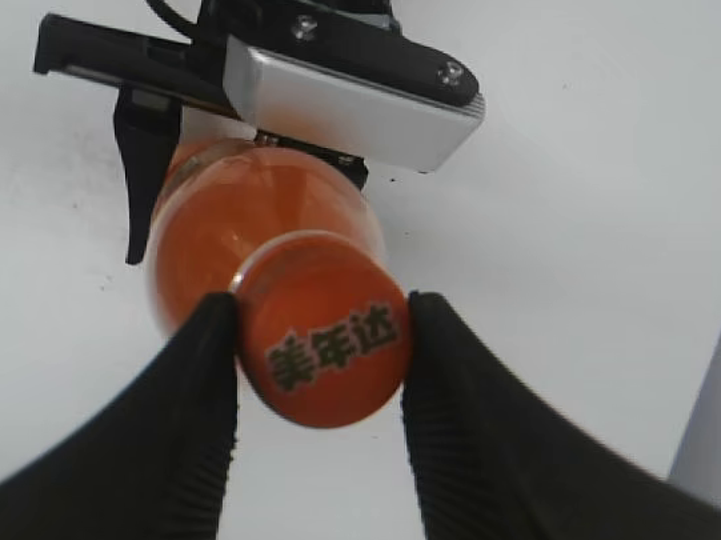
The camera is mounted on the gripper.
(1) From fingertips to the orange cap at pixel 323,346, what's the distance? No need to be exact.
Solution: The fingertips are 0.02m from the orange cap at pixel 323,346.
